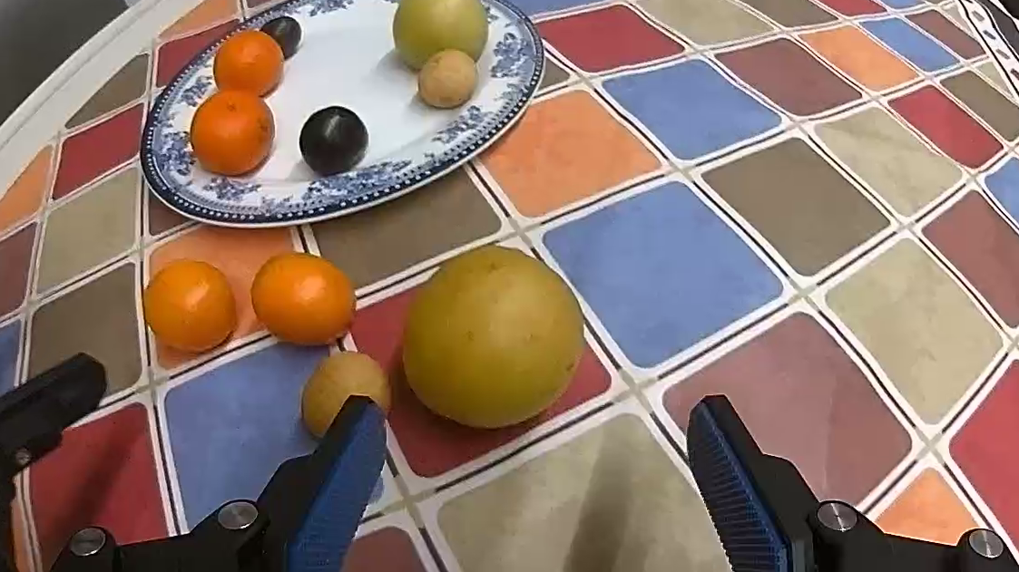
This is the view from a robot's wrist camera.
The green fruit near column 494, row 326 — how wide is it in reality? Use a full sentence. The green fruit near column 494, row 326 is roughly 4.8 cm across.
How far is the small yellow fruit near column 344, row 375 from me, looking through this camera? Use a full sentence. The small yellow fruit near column 344, row 375 is at a depth of 15.0 cm.
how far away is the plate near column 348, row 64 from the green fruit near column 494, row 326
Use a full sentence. The plate near column 348, row 64 lies at a distance from the green fruit near column 494, row 326 of about 21.6 cm.
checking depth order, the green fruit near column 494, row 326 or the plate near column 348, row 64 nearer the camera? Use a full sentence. The green fruit near column 494, row 326 and the plate near column 348, row 64 differ in depth, and the closer of them is the green fruit.
